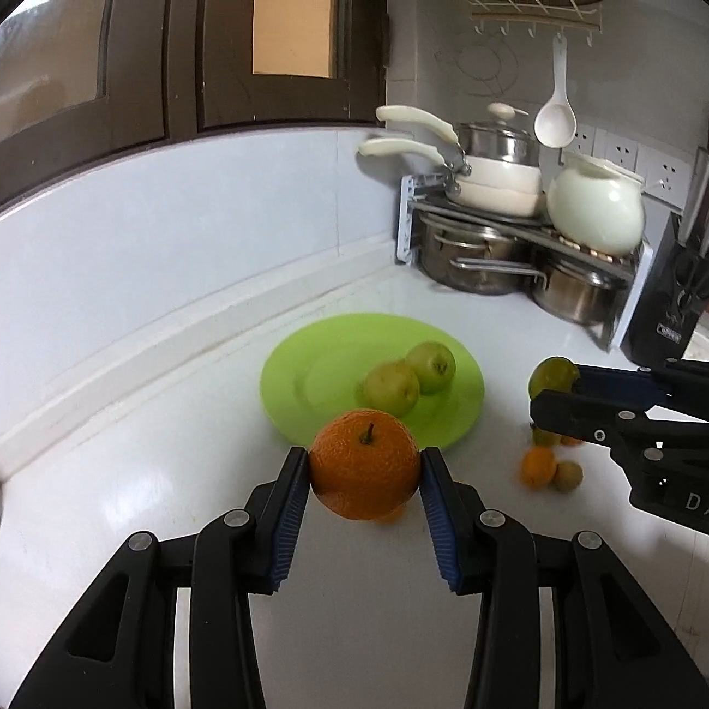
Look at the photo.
Give your best guess for how wide the large orange is.

3.7 centimeters

Depth of the large orange from the viewer?

10.2 centimeters

